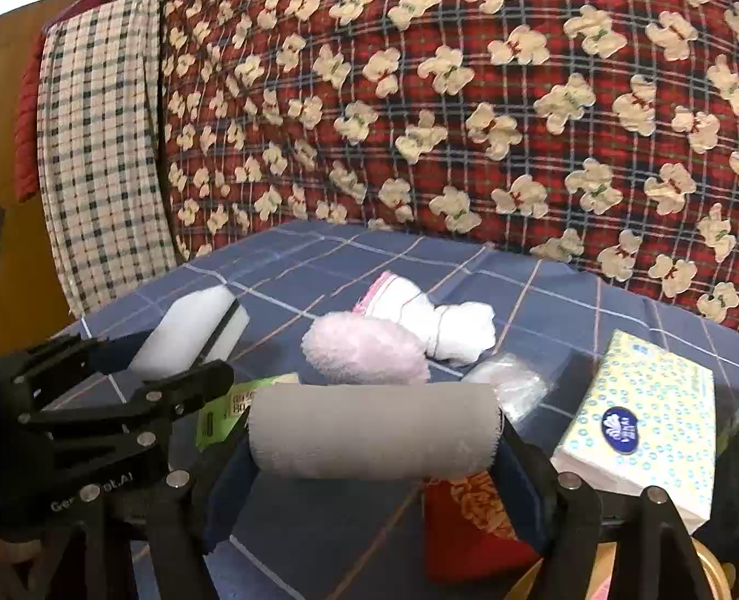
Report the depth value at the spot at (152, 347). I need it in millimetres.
approx. 152 mm

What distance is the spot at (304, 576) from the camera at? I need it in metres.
approx. 0.112 m

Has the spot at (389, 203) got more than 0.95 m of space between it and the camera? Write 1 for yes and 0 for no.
0

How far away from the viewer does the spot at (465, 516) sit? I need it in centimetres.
approx. 10.6 cm

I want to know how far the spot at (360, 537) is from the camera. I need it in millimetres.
approx. 131 mm

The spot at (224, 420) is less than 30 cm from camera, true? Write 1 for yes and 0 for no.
1

